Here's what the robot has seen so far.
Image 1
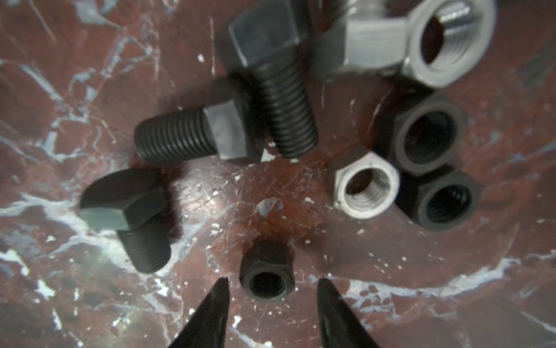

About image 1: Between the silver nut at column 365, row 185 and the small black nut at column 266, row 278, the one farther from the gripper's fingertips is the silver nut.
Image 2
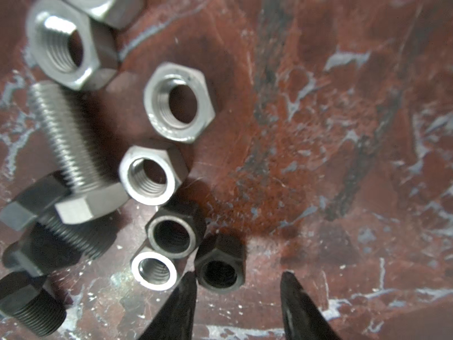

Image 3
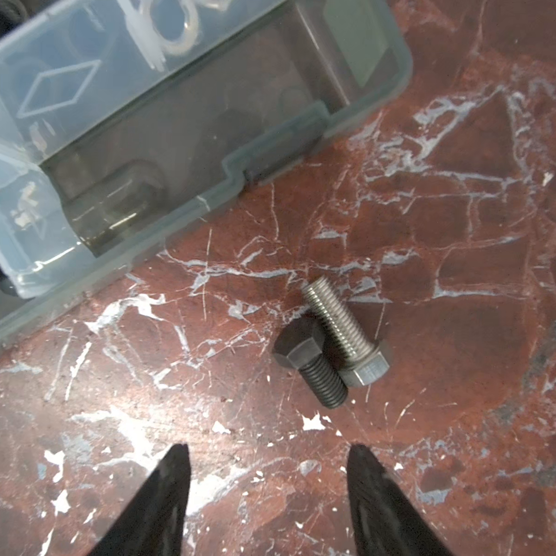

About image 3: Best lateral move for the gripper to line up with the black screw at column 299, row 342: right.
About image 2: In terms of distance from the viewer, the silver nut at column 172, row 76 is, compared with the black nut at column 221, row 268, closer.
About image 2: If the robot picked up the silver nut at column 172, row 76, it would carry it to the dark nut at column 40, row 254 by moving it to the left in the frame.
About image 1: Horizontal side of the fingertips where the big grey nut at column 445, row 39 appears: right
